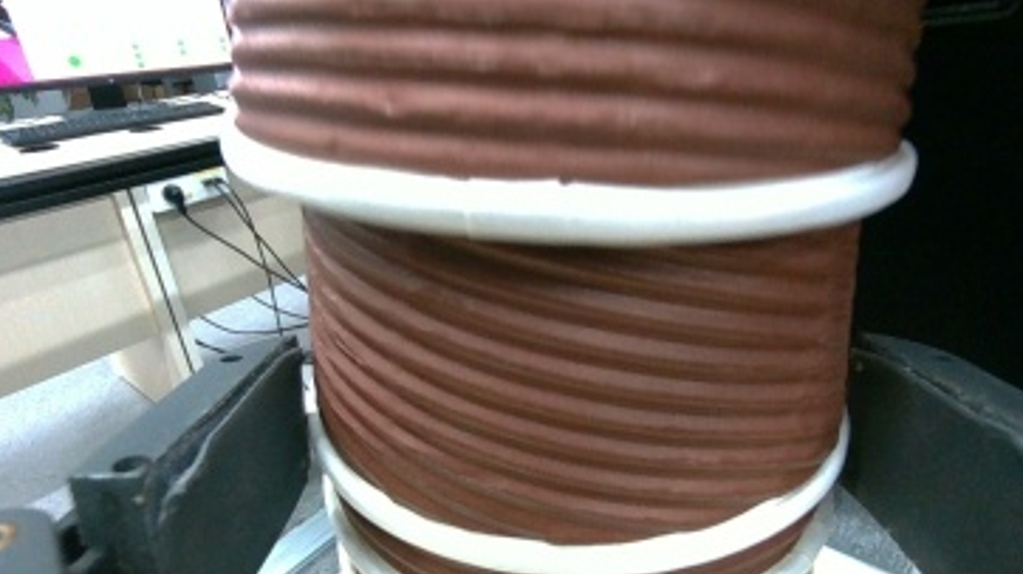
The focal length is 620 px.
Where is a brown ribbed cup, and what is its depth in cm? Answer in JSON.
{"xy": [657, 80], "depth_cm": 5.2}
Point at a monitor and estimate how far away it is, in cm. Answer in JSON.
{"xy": [26, 35], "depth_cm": 129.1}
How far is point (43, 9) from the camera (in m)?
1.296
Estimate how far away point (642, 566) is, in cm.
6.1
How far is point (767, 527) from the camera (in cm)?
6.4
